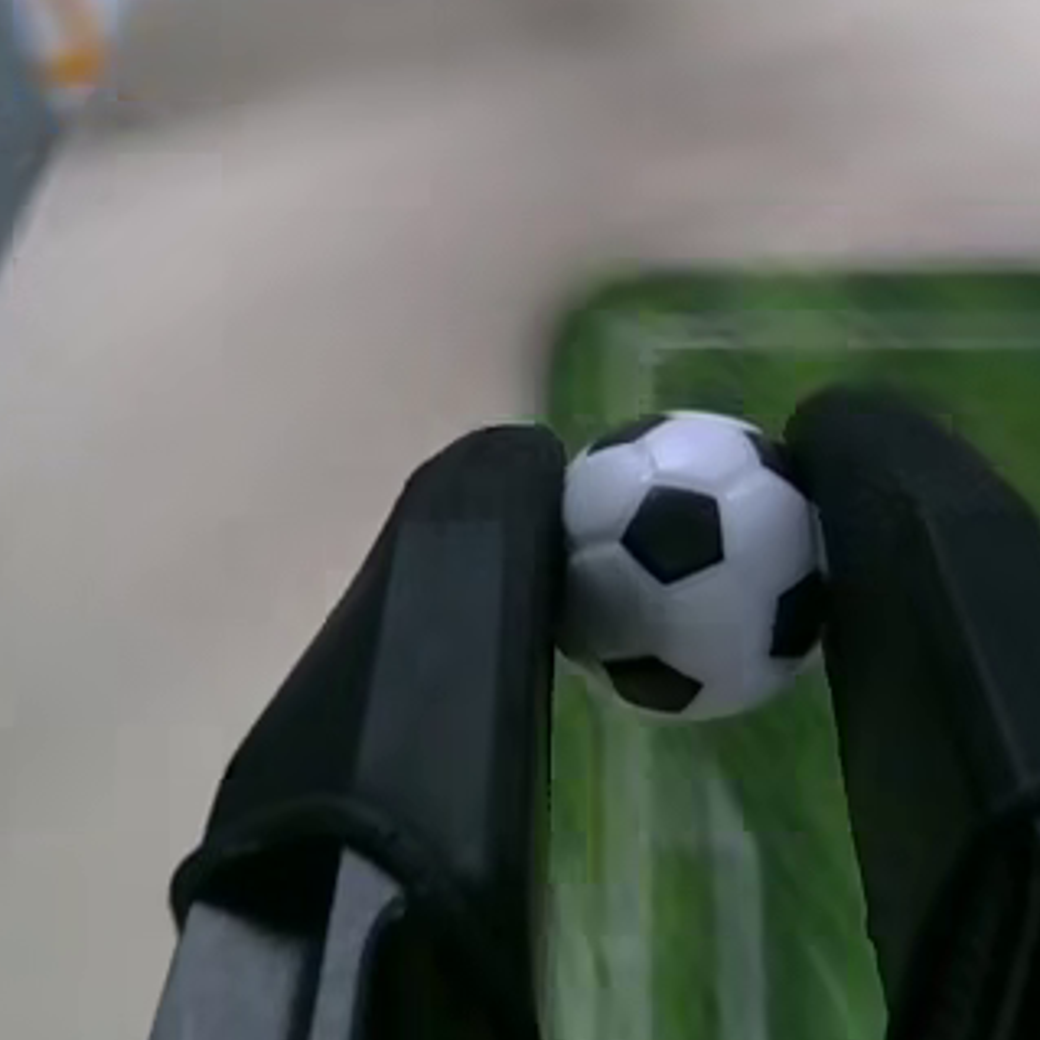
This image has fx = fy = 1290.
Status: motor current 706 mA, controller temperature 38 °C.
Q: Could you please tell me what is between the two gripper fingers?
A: It is a small toy soccer ball.
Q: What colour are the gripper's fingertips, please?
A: Black
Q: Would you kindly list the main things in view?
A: Gripper fingers, soccer ball, green mat, pale surface
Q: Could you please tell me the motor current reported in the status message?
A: The motor current is 706 mA.
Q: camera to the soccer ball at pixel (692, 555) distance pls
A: 8.6 cm.
